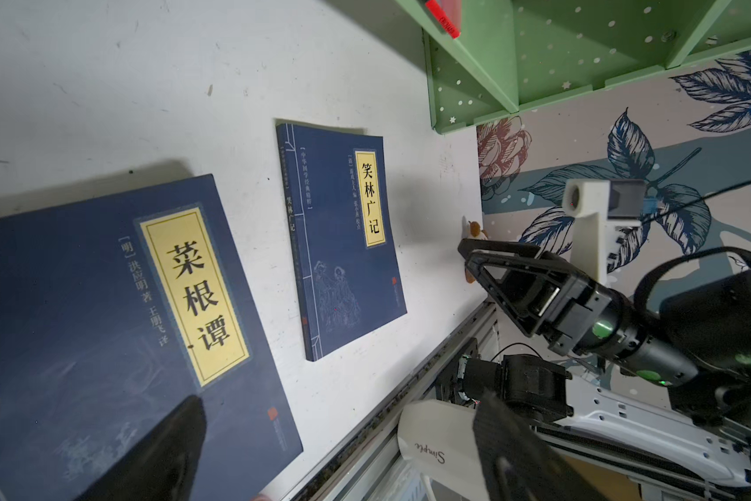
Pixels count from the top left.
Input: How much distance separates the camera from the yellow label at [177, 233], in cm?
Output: 16.5 cm
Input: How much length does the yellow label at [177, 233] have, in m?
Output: 0.092 m
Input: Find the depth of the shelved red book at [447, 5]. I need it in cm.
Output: 17.5 cm
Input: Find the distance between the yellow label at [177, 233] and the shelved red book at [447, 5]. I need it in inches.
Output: 7.8 in
